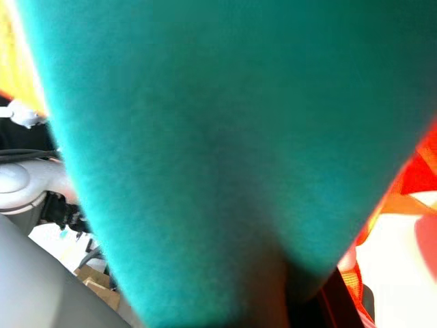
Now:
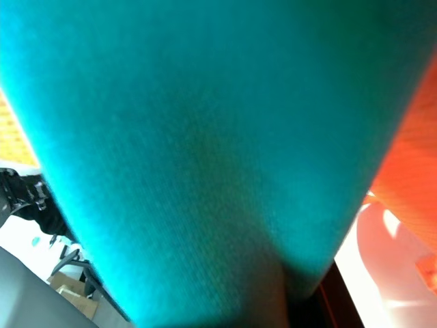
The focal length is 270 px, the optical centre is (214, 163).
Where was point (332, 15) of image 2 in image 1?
out of view
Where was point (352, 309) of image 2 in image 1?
on the gripper
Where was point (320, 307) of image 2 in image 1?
on the gripper
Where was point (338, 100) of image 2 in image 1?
out of view
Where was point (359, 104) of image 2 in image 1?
out of view
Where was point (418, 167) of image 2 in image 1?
out of view
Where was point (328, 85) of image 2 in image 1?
out of view
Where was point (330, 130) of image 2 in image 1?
out of view
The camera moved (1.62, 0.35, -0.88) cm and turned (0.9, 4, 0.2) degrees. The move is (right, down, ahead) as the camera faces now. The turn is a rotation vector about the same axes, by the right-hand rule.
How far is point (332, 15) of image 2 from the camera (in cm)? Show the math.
In image 1: out of view, so can't triangulate
Depth by eye ≈ 4.7 cm
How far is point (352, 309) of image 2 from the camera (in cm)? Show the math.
In image 1: it moves with the camera, so can't triangulate
Depth by eye ≈ 6.4 cm
